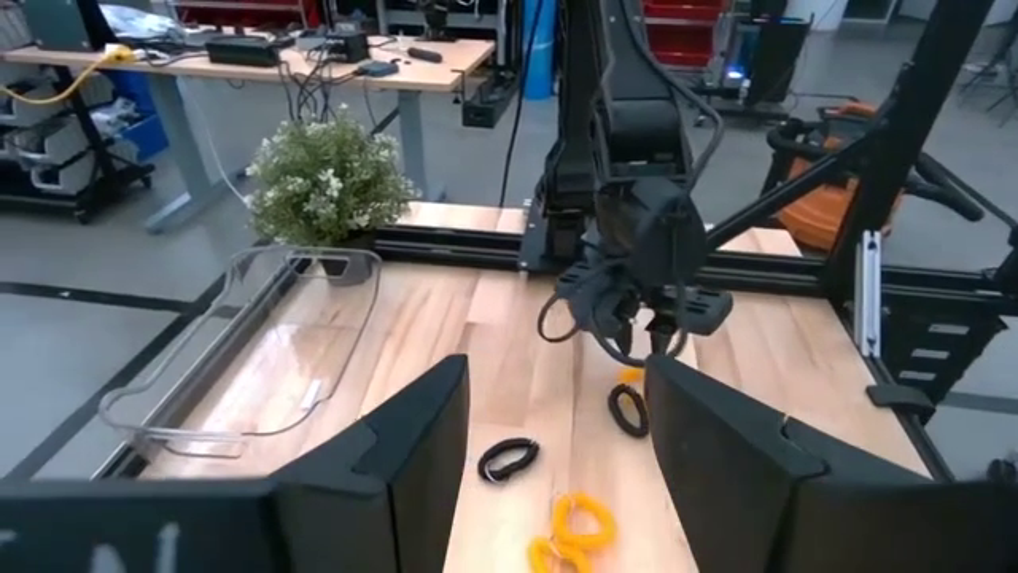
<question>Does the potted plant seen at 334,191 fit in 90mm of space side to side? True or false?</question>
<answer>false</answer>
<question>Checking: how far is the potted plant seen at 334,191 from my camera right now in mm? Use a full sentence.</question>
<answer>Seen from the camera, the potted plant seen at 334,191 lies at a depth of 571mm.</answer>
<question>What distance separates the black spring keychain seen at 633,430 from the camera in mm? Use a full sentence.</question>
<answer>The black spring keychain seen at 633,430 has a depth from the camera of 507mm.</answer>
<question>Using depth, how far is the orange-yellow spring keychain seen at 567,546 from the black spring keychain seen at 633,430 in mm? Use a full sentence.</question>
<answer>The estimated distance from the black spring keychain seen at 633,430 to the orange-yellow spring keychain seen at 567,546 is 139mm.</answer>
